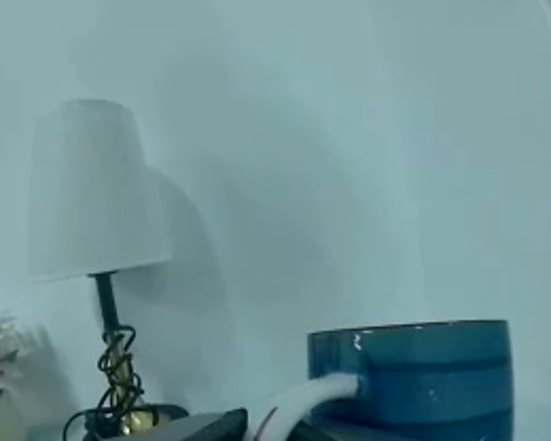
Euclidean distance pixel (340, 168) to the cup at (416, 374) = 14.6 inches
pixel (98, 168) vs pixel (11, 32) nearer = pixel (98, 168)
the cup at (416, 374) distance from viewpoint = 3.6 inches
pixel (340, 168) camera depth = 17.3 inches
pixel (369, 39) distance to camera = 18.6 inches
